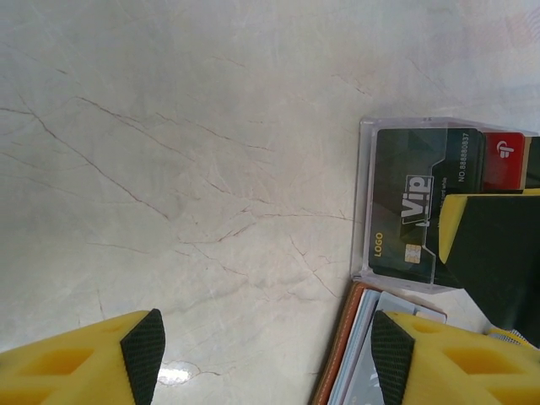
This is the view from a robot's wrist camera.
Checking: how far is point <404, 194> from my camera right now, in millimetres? 201 millimetres, roughly.
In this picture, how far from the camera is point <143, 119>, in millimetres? Maybe 129 millimetres.
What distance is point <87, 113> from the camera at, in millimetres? It's 118 millimetres away.
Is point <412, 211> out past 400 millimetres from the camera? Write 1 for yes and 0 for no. 0
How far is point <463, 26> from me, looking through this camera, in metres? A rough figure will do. 0.28 metres.
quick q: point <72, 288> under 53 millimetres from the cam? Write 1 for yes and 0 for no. 0
